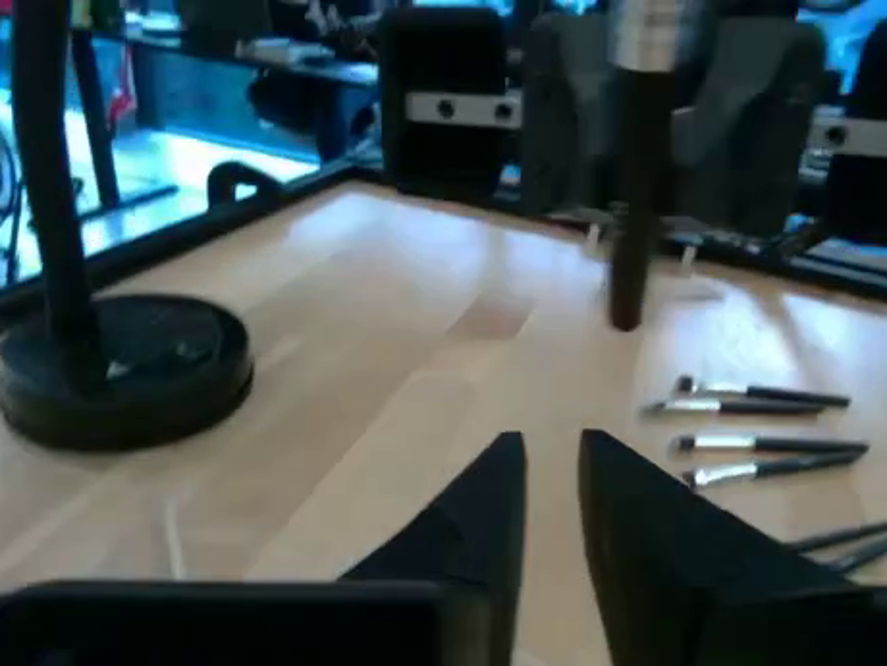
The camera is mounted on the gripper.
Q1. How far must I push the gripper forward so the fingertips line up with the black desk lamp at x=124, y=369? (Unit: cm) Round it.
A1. 20

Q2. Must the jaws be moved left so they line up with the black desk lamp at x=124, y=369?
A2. yes

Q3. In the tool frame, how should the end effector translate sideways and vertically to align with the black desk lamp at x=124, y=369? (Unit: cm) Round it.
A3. left: 20 and down: 6

